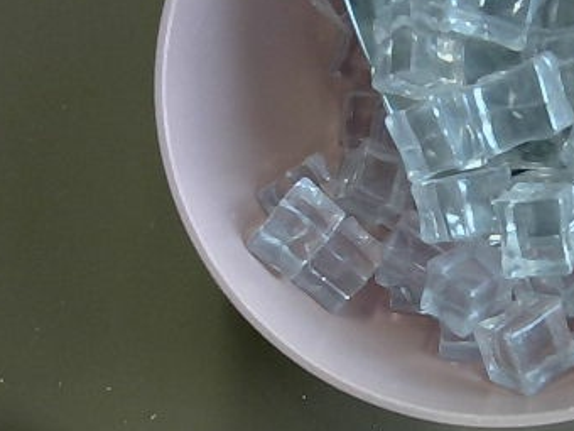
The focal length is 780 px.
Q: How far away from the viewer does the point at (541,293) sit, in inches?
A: 9.2
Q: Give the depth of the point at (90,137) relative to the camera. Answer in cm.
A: 36.2
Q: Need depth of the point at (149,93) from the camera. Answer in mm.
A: 356
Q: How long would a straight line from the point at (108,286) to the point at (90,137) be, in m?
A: 0.066
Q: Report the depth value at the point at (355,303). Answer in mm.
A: 278
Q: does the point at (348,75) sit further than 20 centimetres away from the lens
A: Yep
